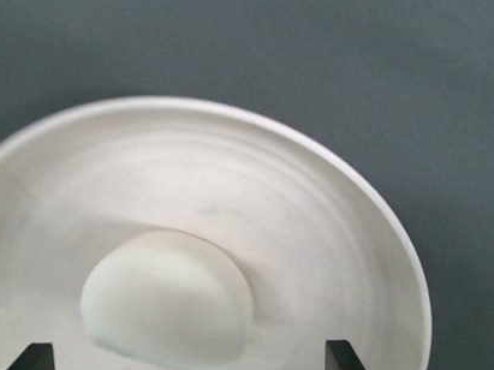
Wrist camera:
The width across the bun works out to 2.8 inches.
The vector from the plate located at (x=338, y=215) to the bun located at (x=167, y=303) has a length of 3.0 inches.
The bun is at a depth of 7.4 inches.
